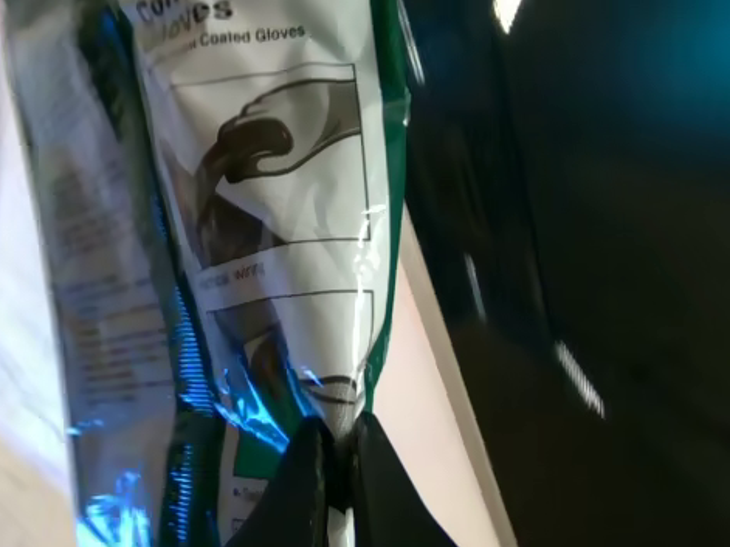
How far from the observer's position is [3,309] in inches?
8.99

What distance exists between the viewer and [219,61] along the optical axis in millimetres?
97

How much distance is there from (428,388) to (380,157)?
0.926 ft

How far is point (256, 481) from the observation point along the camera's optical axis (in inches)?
4.62

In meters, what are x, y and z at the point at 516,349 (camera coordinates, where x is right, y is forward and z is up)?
(0.162, 0.552, -0.082)

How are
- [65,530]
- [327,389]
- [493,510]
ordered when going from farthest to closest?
[493,510], [65,530], [327,389]

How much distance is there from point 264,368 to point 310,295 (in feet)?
0.07

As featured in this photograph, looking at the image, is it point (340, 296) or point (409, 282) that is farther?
point (409, 282)

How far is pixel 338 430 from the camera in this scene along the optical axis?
89 millimetres

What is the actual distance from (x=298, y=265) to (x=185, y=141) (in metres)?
0.04

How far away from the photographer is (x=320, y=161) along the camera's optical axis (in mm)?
94

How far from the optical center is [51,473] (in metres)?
0.27

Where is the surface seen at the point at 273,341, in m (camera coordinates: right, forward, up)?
(-0.018, 0.099, -0.014)

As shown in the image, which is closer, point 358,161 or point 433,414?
point 358,161

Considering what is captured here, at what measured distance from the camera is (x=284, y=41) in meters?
0.10

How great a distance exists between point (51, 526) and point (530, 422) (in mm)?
485

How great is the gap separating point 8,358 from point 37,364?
13mm

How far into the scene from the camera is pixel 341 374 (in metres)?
0.09

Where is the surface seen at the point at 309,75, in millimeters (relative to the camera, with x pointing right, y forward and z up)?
(-11, 94, 37)

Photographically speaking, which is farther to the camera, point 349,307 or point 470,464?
point 470,464

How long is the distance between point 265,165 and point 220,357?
0.145ft

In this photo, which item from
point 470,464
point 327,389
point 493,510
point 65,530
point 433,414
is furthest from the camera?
point 493,510

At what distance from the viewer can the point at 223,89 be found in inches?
3.84
